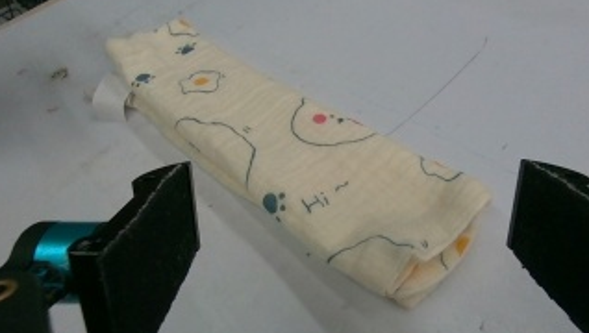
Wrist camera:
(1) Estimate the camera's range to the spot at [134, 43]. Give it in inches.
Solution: It's about 12.1 in away.
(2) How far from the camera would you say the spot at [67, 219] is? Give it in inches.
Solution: Depth: 9.9 in.
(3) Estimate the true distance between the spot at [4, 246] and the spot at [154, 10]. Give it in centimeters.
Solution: Looks like 27.2 cm.
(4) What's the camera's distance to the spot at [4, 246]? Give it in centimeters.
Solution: 25.0 cm or so.
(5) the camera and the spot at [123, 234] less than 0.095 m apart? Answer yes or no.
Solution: Yes
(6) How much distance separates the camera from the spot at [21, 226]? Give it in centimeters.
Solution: Approximately 25.7 cm.
